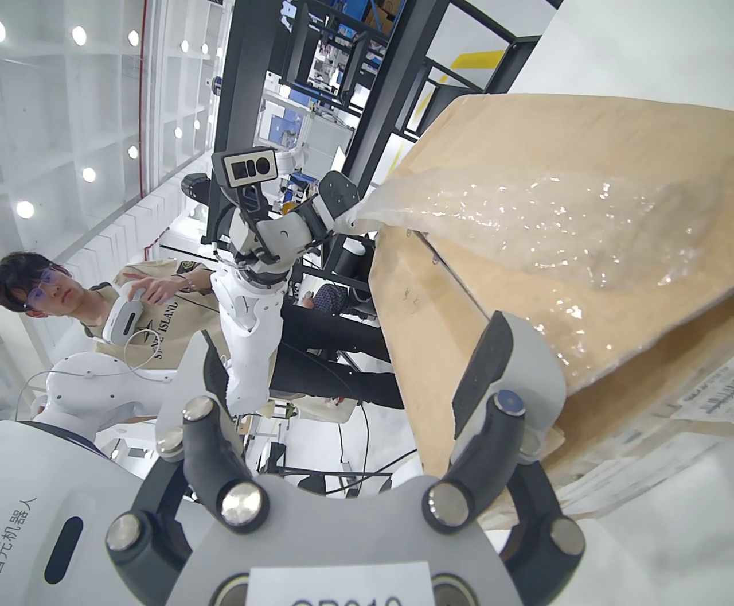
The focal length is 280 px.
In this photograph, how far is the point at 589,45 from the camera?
303 millimetres

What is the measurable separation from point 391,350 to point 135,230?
5.235 metres

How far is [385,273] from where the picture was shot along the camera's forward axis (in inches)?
13.11

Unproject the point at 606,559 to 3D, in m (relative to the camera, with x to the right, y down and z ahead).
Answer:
(0.206, 0.204, 0.198)

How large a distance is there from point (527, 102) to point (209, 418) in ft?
0.827

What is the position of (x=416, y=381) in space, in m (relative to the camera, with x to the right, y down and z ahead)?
(0.050, 0.064, 0.227)

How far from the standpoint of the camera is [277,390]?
93.8 cm

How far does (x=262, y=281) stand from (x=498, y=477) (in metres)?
0.334

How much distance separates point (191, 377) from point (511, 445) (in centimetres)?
9.6

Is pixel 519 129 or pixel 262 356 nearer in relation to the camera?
pixel 519 129

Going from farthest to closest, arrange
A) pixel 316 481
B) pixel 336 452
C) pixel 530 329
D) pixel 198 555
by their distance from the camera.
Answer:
1. pixel 336 452
2. pixel 316 481
3. pixel 530 329
4. pixel 198 555

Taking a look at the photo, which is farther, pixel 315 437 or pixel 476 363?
pixel 315 437

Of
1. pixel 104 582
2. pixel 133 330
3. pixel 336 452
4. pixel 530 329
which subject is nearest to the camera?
pixel 530 329

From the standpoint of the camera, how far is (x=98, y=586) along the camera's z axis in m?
0.271

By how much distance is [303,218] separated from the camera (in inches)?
12.10

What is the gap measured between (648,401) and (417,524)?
0.107m

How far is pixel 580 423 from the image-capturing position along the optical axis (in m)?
0.114

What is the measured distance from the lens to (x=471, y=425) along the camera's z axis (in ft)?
0.250

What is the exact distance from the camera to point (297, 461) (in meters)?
1.912

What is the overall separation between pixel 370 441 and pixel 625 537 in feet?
4.221

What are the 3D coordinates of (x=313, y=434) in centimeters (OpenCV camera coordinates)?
(-27.8, 88.3, 189.4)

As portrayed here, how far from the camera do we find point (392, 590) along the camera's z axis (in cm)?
4.5

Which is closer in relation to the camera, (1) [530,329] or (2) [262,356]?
(1) [530,329]
